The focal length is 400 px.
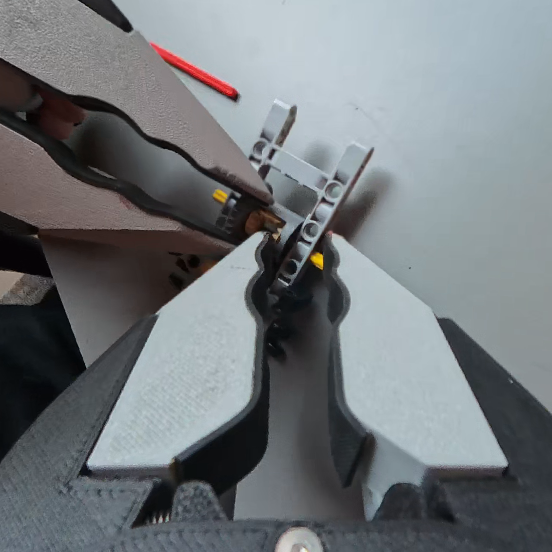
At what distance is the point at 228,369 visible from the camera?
0.081 m

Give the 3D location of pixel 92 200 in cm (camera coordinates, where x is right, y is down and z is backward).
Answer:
(-5.6, -2.3, -12.8)

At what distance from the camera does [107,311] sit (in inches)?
8.22

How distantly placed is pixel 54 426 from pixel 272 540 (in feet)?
0.143

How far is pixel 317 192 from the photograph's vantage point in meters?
0.144

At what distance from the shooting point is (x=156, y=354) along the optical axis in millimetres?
86

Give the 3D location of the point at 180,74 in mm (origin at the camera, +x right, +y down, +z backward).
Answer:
(-46, -98, -201)

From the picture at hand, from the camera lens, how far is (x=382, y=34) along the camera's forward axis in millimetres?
154

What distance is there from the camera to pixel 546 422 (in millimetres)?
68

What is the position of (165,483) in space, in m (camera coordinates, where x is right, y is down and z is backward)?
(-0.017, 0.032, -0.063)

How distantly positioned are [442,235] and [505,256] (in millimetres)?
21

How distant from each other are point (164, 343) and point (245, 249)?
0.043 m

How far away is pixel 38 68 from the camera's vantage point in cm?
11.7

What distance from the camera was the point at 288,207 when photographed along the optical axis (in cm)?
16.6

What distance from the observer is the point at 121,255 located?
208mm
